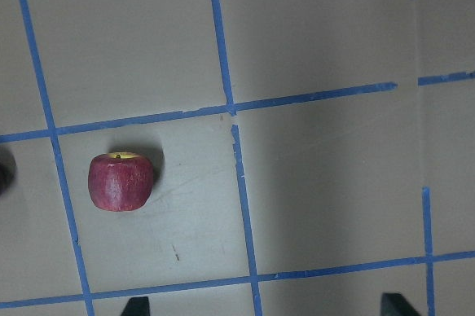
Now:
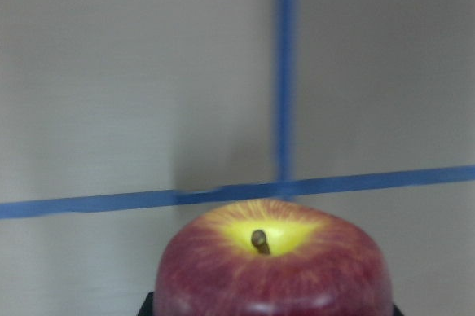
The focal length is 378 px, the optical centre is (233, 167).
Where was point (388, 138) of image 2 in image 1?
[299, 77]
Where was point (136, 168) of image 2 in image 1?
[177, 101]
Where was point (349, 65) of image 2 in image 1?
[275, 42]
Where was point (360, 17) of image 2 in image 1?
[277, 19]
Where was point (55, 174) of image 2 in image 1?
[142, 107]
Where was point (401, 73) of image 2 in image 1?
[301, 44]
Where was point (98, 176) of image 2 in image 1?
[161, 106]
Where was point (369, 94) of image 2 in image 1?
[286, 56]
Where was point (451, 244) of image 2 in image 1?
[342, 131]
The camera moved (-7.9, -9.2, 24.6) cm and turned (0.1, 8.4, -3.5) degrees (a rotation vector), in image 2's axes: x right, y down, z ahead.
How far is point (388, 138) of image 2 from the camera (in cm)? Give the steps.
Match in image 1: (299, 77)
Lens distortion: small
With the camera's turn undone = (299, 77) rotated by (-0.1, -8.4, 3.5) degrees = (248, 82)
Shift in x = 248 - 388 = -140 px
Pixels from centre = 248 - 233 = 15 px
Depth = (focal length * move right - pixels from centre * move ahead) / shift = (378 * (-7.9) - 15 * 24.6) / (-140) = (-2986.2 - 369) / (-140) = -3355.2 / (-140) = 24.0 cm
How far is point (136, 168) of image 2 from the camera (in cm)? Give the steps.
Match in image 1: (177, 101)
Lens distortion: small
With the camera's turn undone = (177, 101) rotated by (-0.1, -8.4, 3.5) degrees = (123, 94)
Shift in y = 94 - 168 = -74 px
Pixels from centre = 94 - 167 = -73 px
Depth = (focal length * move down - pixels from centre * move ahead) / shift = (378 * (-9.2) - (-73) * 24.6) / (-74) = (-3477.6 - (-1795.8)) / (-74) = -1681.8 / (-74) = 22.7 cm
